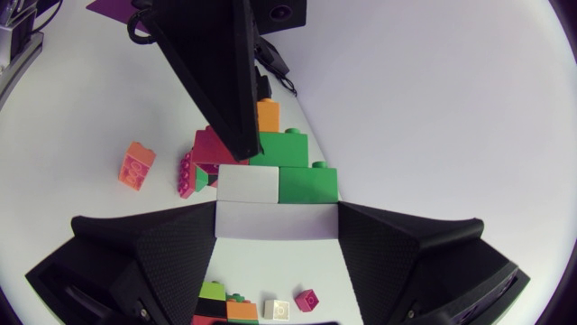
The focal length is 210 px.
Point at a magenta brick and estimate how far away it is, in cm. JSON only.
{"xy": [186, 177], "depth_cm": 25.2}
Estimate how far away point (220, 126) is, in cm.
7.5
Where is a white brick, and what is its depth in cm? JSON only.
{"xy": [274, 200], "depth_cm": 10.9}
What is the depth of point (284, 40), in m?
1.133
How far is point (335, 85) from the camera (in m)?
0.809
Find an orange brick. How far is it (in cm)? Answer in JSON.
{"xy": [267, 115], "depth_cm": 12.2}
